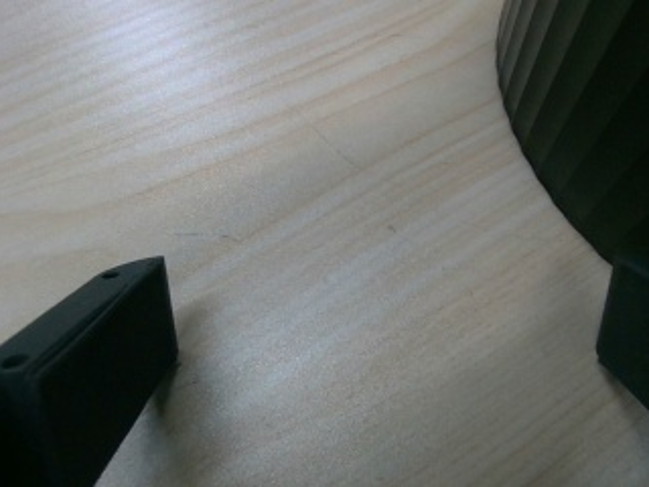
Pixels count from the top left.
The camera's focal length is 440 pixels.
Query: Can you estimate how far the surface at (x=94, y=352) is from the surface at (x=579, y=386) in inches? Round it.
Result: 4 inches
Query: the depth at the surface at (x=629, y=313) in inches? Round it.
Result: 3 inches
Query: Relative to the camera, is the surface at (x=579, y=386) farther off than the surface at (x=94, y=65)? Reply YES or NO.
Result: NO
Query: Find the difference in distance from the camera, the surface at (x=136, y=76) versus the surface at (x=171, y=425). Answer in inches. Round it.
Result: 2 inches
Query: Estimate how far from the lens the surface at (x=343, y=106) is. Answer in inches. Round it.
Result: 5 inches
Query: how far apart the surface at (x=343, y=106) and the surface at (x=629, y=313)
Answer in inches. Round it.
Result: 4 inches
